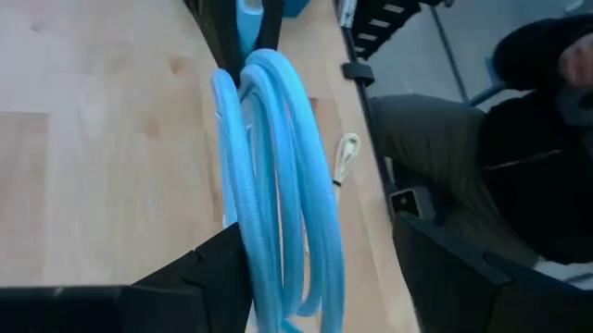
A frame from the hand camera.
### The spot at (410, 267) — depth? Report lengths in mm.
93mm

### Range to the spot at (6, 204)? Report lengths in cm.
24cm

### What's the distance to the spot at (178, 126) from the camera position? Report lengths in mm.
317mm

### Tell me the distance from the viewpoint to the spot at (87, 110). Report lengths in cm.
28cm

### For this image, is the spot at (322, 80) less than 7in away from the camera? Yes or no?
no

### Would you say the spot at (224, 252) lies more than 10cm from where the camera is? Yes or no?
no

